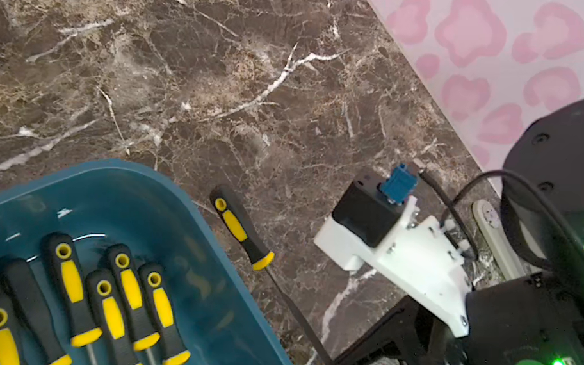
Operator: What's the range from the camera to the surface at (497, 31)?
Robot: 619 mm
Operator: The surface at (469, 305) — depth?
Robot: 245 mm
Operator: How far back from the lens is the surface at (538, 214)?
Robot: 182 mm
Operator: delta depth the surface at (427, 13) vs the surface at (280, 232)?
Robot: 311 mm
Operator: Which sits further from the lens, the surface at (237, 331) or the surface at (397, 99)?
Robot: The surface at (397, 99)
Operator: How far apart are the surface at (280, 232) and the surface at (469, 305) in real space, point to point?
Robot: 153 mm
